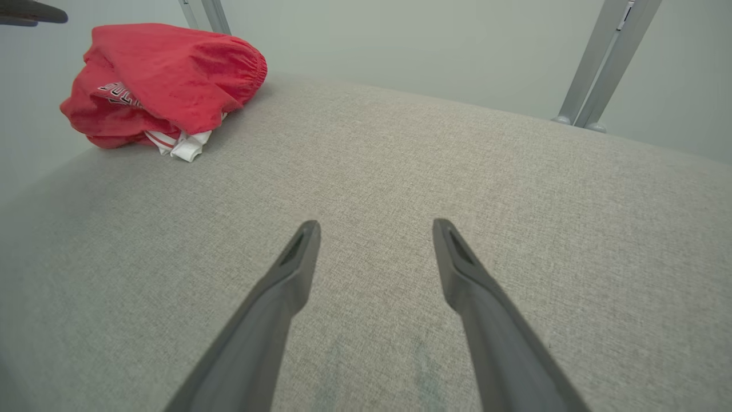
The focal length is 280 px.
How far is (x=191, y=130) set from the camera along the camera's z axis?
29.1cm

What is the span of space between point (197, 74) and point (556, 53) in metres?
0.60

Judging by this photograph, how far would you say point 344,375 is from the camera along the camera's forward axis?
0.519 ft

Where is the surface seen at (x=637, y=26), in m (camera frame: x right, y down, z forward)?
(0.444, -0.292, 0.435)

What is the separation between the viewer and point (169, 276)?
0.704ft

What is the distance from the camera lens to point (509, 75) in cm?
58.1

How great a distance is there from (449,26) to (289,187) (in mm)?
531

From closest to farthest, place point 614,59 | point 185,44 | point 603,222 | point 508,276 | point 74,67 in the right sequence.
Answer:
point 508,276 < point 603,222 < point 185,44 < point 614,59 < point 74,67

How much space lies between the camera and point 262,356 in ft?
0.20

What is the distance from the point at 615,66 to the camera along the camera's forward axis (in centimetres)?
48.3

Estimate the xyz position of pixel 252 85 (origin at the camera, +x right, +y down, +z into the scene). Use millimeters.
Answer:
(-154, -163, 382)

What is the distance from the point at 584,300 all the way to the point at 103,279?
13.88 inches

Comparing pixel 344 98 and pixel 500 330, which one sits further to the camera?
pixel 344 98

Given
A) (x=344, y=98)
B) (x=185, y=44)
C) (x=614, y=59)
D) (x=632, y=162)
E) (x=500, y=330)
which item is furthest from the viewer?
(x=614, y=59)

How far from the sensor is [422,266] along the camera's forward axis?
19.6 cm

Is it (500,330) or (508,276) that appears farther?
(508,276)

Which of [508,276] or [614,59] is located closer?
[508,276]

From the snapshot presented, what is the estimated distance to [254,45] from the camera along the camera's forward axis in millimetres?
871

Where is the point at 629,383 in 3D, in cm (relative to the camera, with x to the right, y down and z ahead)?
(13.9, 9.4, 14.1)

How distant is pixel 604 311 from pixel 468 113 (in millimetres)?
266

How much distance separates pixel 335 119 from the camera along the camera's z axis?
34.8 centimetres

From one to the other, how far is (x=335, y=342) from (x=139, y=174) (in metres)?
0.29

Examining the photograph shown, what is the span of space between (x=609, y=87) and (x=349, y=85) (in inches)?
19.09
